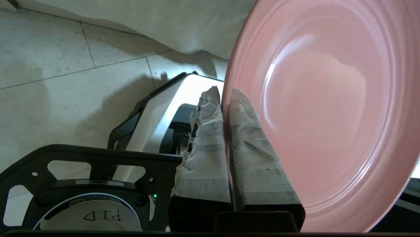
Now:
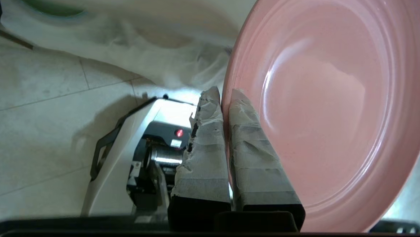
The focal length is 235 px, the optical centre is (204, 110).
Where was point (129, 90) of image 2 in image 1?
[145, 69]
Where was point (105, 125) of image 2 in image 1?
[115, 114]
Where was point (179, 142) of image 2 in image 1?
hidden
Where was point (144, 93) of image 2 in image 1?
[163, 74]
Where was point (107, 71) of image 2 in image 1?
[118, 44]
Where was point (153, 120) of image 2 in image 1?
[183, 103]
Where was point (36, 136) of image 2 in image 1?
[28, 128]
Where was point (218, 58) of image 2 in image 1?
hidden
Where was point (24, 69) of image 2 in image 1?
[8, 40]
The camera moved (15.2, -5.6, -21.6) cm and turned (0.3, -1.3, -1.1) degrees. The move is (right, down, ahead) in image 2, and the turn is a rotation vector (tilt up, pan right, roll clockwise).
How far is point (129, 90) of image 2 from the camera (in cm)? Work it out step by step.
Match in image 1: (145, 69)
Lens distortion: small
Corrected for the turn = (145, 69) rotated by (-0.3, 1.3, 1.1) degrees = (151, 69)
Shift in x = 151 - 129 = 22 px
Pixels from centre = 151 - 204 = -53 px
Depth = (focal length × move right - pixels from centre × move ahead) / shift = (235 × 15.2 - (-53) × (-21.6)) / 22 = (3572 - 1144.8) / 22 = 2427.2 / 22 = 110.3 cm
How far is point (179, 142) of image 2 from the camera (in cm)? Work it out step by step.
Match in image 1: hidden, so can't triangulate
Estimated depth ≈ 95.6 cm
